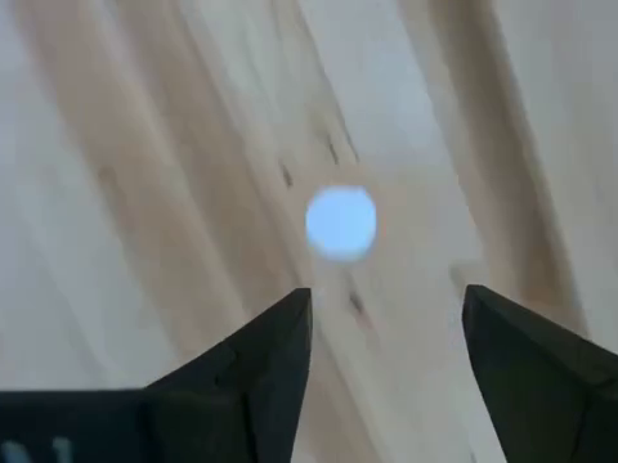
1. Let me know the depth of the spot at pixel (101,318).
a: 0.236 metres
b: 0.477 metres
a
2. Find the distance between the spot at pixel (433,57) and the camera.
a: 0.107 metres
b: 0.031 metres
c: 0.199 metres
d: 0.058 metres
c
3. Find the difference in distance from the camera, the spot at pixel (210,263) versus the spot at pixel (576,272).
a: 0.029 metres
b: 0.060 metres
b
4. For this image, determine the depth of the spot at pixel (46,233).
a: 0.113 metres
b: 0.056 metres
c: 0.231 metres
c
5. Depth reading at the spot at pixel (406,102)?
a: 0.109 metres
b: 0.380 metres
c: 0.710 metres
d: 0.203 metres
d
